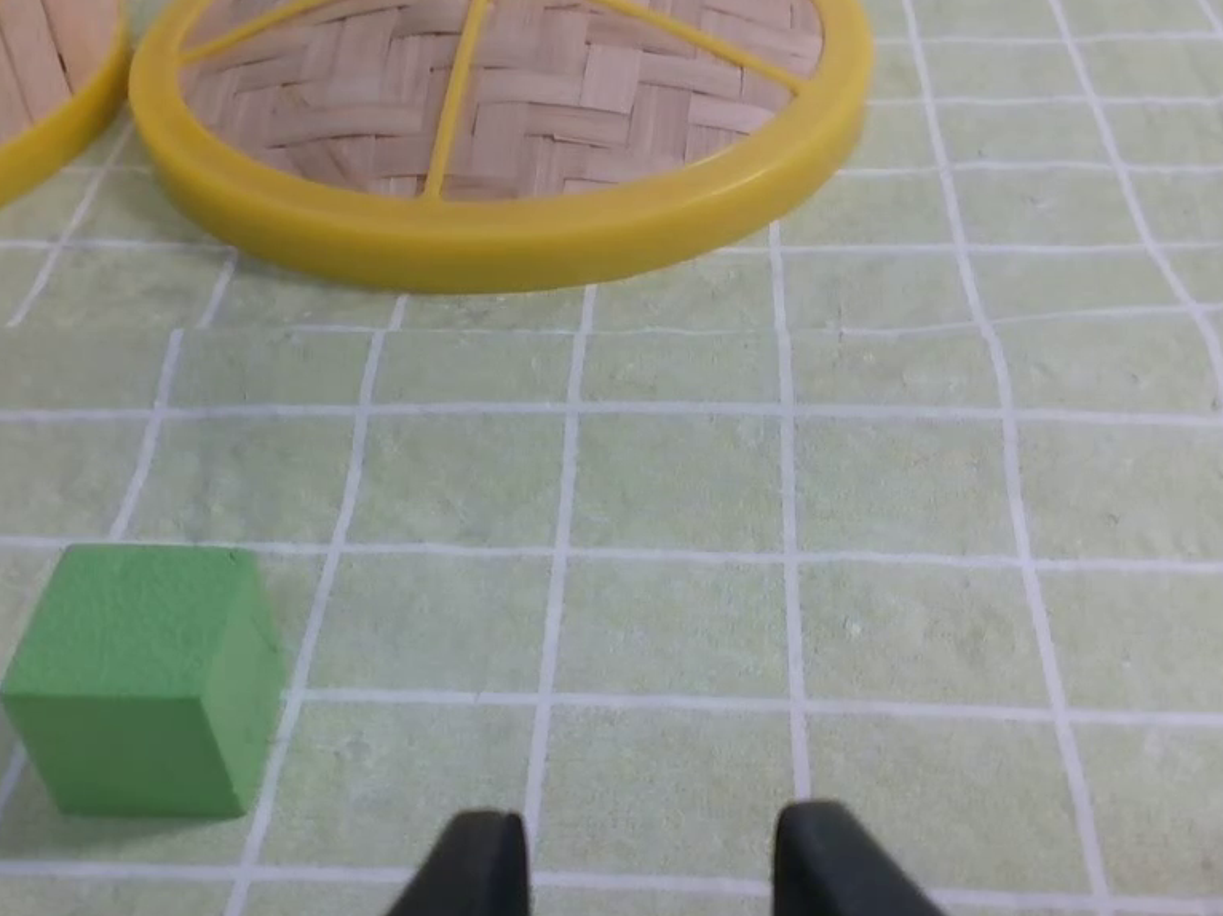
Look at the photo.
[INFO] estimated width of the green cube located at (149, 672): 5.1 cm
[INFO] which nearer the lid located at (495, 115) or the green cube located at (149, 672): the green cube
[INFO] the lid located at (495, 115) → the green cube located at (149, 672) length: 20.7 cm
